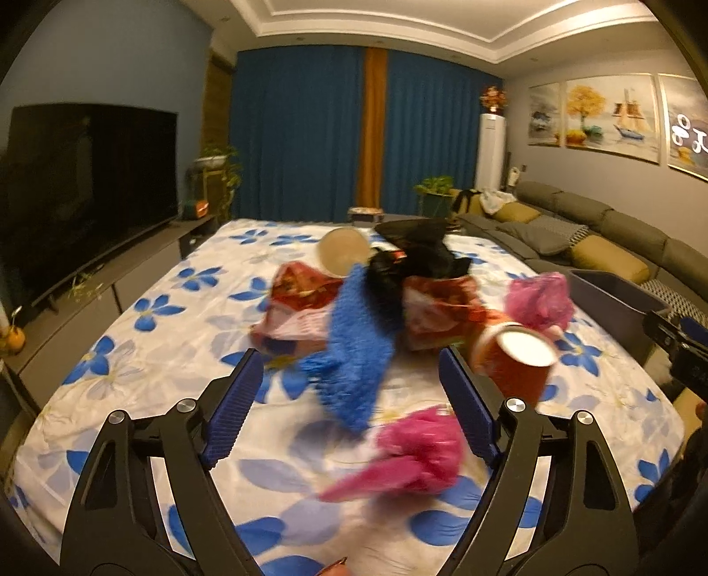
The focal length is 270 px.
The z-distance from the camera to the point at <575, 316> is 36 cm.
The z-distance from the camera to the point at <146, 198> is 134 cm.
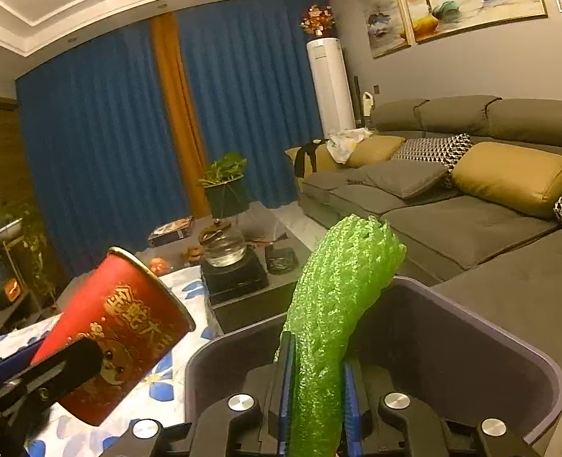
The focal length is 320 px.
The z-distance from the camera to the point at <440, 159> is 159 cm.
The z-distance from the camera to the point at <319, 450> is 8 cm.
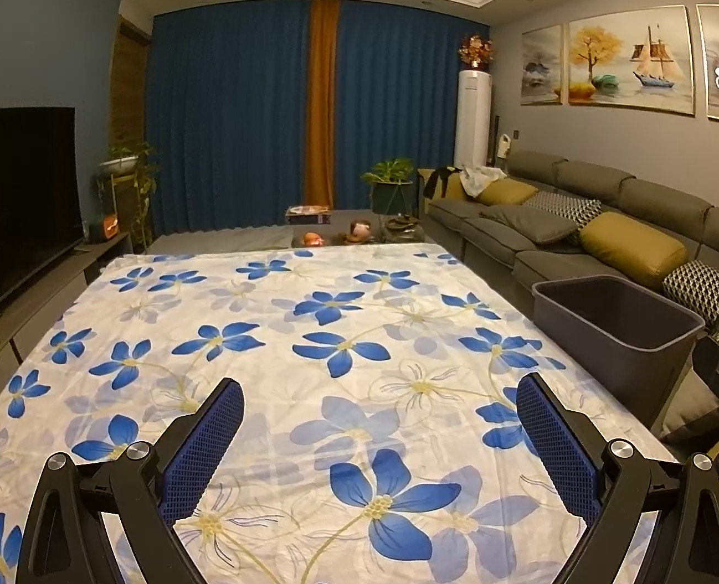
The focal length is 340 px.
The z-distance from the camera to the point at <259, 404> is 31 cm.
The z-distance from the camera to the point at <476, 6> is 234 cm.
